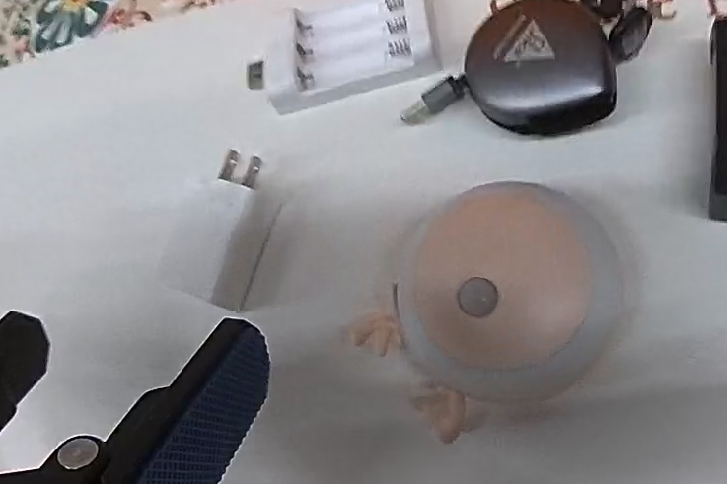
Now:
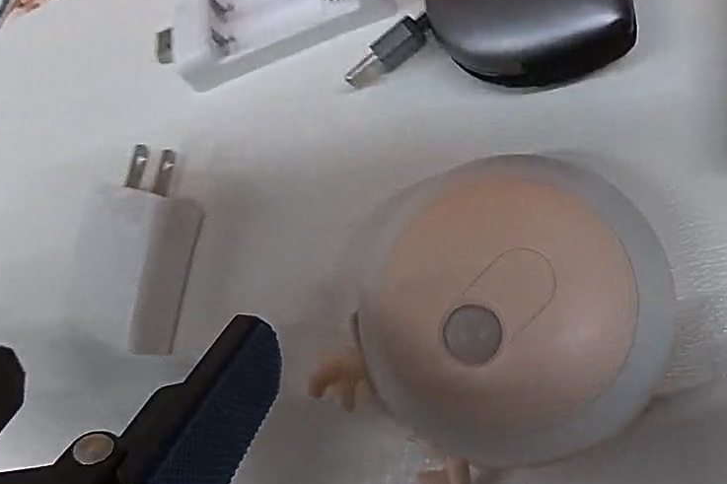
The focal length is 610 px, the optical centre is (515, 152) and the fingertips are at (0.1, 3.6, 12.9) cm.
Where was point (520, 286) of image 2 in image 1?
[512, 272]
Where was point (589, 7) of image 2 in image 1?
[581, 81]
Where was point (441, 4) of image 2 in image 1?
[475, 69]
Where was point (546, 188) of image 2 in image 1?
[539, 207]
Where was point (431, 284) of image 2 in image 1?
[450, 266]
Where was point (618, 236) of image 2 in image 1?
[586, 246]
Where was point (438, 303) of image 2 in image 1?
[455, 275]
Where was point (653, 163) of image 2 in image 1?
[619, 196]
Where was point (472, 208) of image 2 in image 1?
[485, 214]
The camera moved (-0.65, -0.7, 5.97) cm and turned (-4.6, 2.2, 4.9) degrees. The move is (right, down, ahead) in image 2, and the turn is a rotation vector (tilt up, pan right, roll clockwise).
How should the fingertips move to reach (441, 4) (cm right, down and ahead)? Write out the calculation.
Match in image 1: (475, 69)
Lens distortion: too large to triangulate
Estimated depth ≈ 15.7 cm
Right of the camera = (x − centre x) × depth / focal length = (441 − 515) × 15.7 / 610 = -1.9 cm
Down from the camera = (y − centre y) × depth / focal length = (4 − 152) × 15.7 / 610 = -3.8 cm
From the fingertips = (right, down, depth) − fingertips = (-1.9, -3.8, 15.7) − (0.1, 3.6, 12.9) = (-2.0, -7.4, 2.8) cm
Between the fingers? no
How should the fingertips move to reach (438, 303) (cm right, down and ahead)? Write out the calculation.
Match in image 1: (455, 275)
Lens distortion: small
With the camera's turn undone = (455, 275) rotated by (4.6, -2.2, -4.9) degrees = (441, 231)
Shift in y = 231 − 303 = -72 px
Pixels from centre = 231 − 152 = 79 px
Depth = (focal length × move down − pixels from centre × move ahead) / shift = (610 × (-0.7) − 79 × 5.97) / (-72) = (-427 − 471.63) / (-72) = -898.63 / (-72) = 12.5 cm
Right of the camera = (x − centre x) × depth / focal length = (438 − 515) × 12.5 / 610 = -1.6 cm
Down from the camera = (y − centre y) × depth / focal length = (303 − 152) × 12.5 / 610 = 3.1 cm
From the fingertips = (right, down, depth) − fingertips = (-1.6, 3.1, 12.5) − (0.1, 3.6, 12.9) = (-1.7, -0.5, -0.4) cm
Between the fingers? yes
